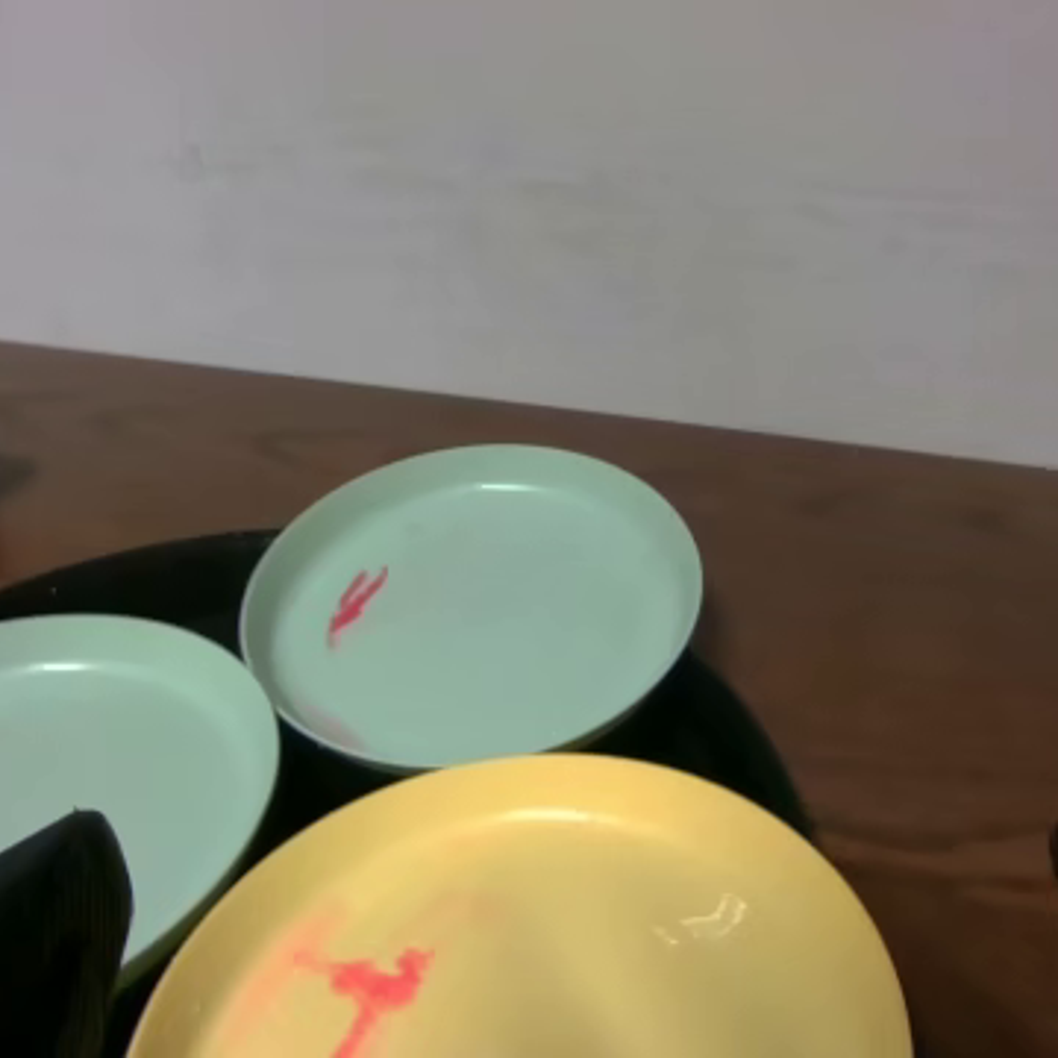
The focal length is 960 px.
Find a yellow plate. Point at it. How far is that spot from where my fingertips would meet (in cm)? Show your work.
Where the fingertips would meet: pixel (565, 875), depth ≈ 9.5 cm
Yellow plate: pixel (548, 906), depth ≈ 27.3 cm
Ahead = object depth - fingertip depth = 27.3 - 9.5 = 17.8 cm
Right of the fingertips ≈ -0.5 cm
Down from the fingertips ≈ 7.5 cm
Straight-line distance = sqrt(ahead^2 + right^2 + down^2) = sqrt(17.8^2 + (-0.5)^2 + 7.5^2) = 19.3 cm
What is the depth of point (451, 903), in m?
0.274
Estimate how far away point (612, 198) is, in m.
0.556
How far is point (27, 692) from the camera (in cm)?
35.5
